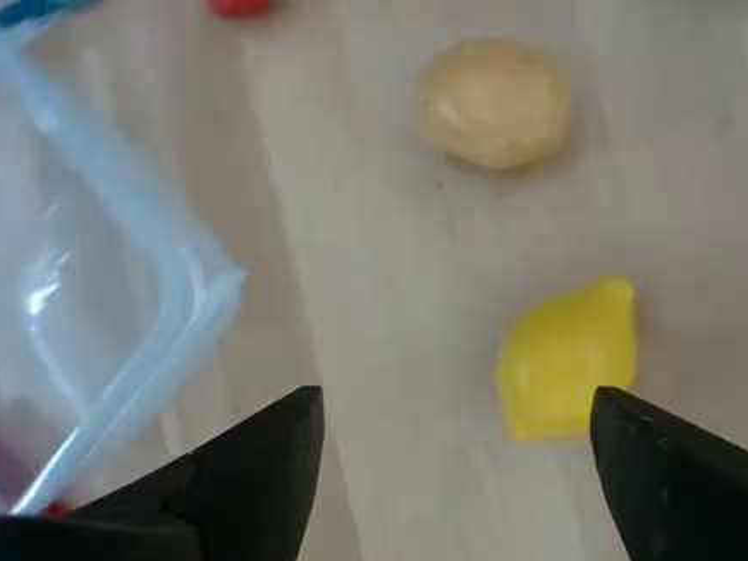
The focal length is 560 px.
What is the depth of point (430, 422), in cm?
22.8
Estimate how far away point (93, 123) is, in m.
0.281
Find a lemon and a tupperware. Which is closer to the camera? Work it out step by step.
Lemon: pixel (568, 358), depth ≈ 17.2 cm
Tupperware: pixel (11, 274), depth ≈ 30.4 cm
Depths: 17.2 < 30.4
Closer: lemon
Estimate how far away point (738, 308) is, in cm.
18.9
